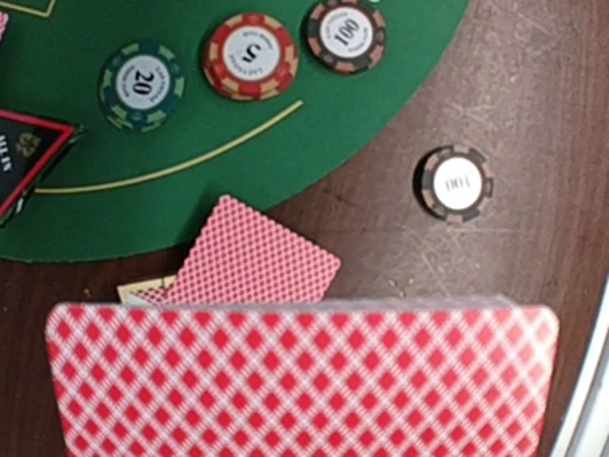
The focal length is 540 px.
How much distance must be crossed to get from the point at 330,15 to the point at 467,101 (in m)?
0.085

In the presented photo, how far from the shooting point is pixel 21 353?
0.258 metres

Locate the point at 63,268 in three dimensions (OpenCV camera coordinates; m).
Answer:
(-0.123, 0.022, 0.258)

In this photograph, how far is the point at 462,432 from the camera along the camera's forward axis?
6.3 centimetres

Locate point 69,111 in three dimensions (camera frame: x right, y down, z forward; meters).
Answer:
(-0.119, -0.058, 0.251)

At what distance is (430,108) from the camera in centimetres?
27.0

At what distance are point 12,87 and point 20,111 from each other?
0.047ft

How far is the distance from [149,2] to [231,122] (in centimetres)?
7.7

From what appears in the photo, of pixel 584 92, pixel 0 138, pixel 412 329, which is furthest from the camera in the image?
pixel 584 92

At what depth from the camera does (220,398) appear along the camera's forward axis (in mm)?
62

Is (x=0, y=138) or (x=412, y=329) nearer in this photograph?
(x=412, y=329)

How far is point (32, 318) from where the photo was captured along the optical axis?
25.8 centimetres

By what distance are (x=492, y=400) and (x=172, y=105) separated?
0.218 metres

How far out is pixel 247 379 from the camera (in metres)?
0.061

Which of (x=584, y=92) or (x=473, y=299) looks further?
(x=584, y=92)

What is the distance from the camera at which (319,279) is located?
24.9 centimetres

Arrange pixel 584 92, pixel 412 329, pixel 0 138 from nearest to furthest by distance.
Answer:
pixel 412 329, pixel 0 138, pixel 584 92

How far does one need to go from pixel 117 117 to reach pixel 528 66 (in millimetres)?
220

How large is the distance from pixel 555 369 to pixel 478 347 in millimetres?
268

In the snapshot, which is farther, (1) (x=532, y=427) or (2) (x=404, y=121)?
(2) (x=404, y=121)

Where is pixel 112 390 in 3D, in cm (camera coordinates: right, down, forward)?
(-2.3, 2.0, 6.1)

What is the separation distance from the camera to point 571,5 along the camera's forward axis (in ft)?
0.900

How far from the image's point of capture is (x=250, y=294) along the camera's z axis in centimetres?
24.6
